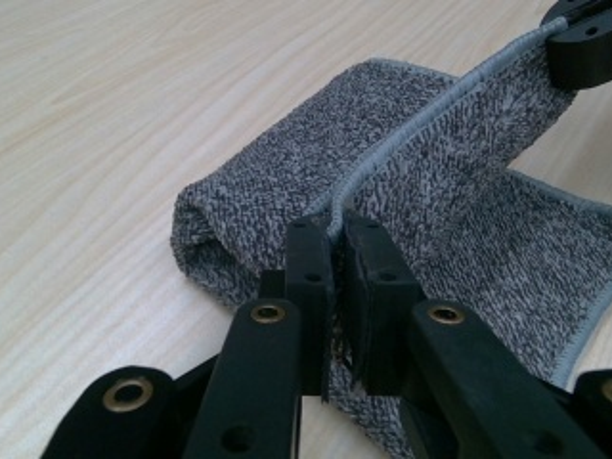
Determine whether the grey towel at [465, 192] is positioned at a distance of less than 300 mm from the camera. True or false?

True.

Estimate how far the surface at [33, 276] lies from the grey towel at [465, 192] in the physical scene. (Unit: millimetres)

172

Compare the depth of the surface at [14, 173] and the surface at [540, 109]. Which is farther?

surface at [14, 173]

